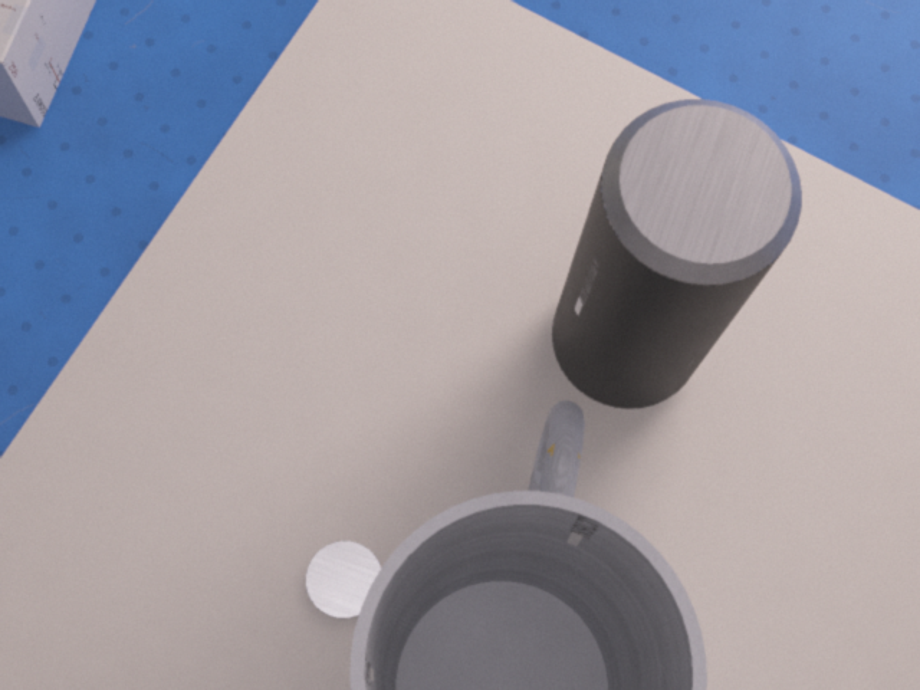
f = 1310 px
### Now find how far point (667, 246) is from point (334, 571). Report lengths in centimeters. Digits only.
17.2

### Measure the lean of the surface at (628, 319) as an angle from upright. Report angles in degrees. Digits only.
0

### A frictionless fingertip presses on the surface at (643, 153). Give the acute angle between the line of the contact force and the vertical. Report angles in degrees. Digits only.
0

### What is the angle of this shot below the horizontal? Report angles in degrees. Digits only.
72

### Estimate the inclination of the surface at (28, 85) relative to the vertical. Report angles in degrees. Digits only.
0

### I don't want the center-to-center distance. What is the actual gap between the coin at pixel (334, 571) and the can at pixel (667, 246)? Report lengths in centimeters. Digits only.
9.0

